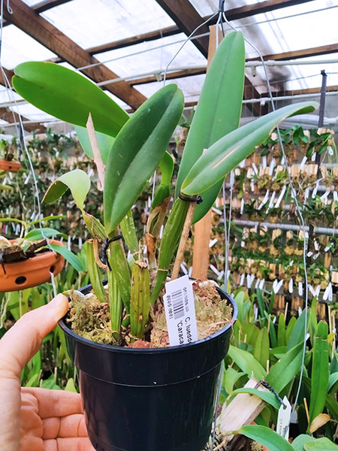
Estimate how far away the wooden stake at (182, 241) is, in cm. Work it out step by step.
Endpoints: (193, 202), (173, 279)
True size ≈ 8.3 cm
Size in the image = √((193 - 173)² + (279 - 202)²) = 80 px
Focal length ≈ 320 px
Distance from the camera = focal length × true size / size in the image = 320 × 8.3 / 80 = 33.2 cm
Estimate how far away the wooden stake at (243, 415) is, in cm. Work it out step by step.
Endpoints: (253, 377), (223, 446)
True size ≈ 12.6 cm
Size in the image = √((253 - 223)² + (446 - 377)²) = 75 px
Distance from the camera = focal length × true size / size in the image = 320 × 12.6 / 75 = 53.8 cm
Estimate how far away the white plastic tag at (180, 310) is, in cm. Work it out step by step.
Endpoints: (176, 278), (184, 344)
True size ≈ 6.3 cm
Size in the image = √((184 - 176)² + (344 - 278)²) = 66 px
Distance from the camera = focal length × true size / size in the image = 320 × 6.3 / 66 = 30.5 cm
